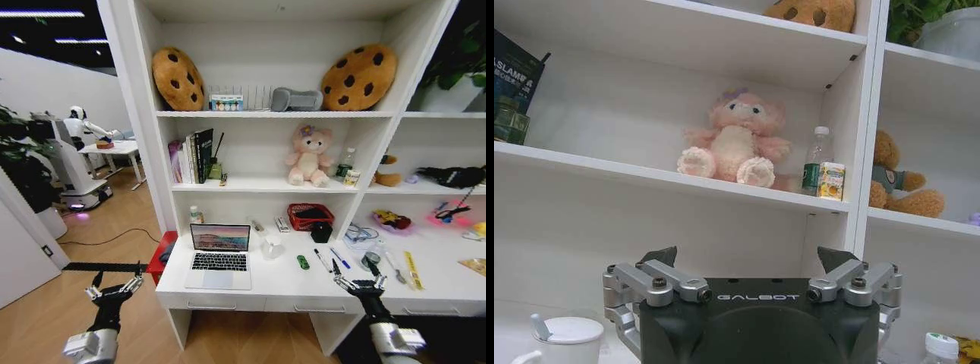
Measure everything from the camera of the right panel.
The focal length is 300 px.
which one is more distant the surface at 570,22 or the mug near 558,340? the surface at 570,22
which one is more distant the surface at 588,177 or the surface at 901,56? the surface at 588,177
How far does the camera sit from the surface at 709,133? ~0.689 meters
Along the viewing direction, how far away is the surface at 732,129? ~0.670 meters
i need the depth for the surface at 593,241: ~0.724 meters
